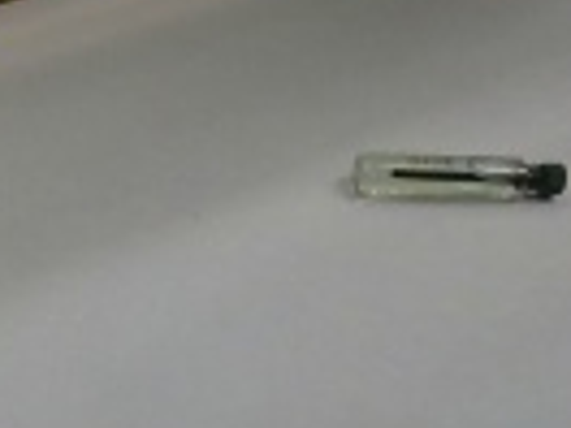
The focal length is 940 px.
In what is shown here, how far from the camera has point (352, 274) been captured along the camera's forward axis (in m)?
0.218

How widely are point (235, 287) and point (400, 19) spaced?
144 mm

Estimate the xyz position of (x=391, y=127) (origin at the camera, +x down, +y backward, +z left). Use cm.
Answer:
(-2.3, -26.9, -2.8)

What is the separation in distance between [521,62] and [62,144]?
5.70 inches

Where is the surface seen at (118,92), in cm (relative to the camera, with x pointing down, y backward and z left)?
(-3.4, -26.9, 4.8)

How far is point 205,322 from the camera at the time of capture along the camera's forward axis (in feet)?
0.658

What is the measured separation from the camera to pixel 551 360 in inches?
8.00

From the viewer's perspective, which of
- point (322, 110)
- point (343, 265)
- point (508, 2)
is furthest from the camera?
point (508, 2)

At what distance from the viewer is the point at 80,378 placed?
184mm

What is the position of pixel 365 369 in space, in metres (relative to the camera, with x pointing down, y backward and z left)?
(0.032, -0.195, -0.016)

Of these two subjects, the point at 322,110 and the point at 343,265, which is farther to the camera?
the point at 322,110

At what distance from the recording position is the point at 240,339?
0.649ft

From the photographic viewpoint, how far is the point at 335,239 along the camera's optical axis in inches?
8.96

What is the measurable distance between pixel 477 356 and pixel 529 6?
17.2 cm

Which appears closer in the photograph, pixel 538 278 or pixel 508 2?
pixel 538 278

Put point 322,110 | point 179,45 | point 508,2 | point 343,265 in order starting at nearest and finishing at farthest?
point 343,265, point 322,110, point 179,45, point 508,2

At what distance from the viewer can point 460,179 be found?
24.2 cm

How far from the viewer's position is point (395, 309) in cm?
21.1

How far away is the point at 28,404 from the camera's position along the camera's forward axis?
17.7cm

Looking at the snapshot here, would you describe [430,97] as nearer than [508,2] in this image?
Yes

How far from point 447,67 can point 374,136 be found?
1.92 inches

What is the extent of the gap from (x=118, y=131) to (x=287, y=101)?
1.98 inches

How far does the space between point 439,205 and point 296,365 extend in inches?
2.69
